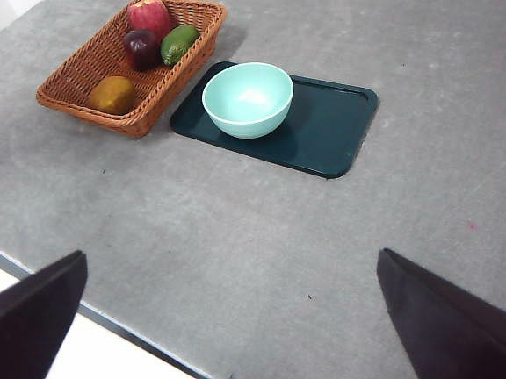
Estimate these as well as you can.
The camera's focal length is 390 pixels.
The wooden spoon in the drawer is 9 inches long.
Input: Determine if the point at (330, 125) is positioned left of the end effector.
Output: No.
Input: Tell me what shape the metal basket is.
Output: It's wicker, not metal, and roughly rectangular.
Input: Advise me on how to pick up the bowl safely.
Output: Grip it gently by the rim and keep it level as you lift.
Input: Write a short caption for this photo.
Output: A few pieces of produce and an empty bowl are set out on a grey surface.
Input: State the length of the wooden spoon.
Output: The wooden spoon is 9 inches long.
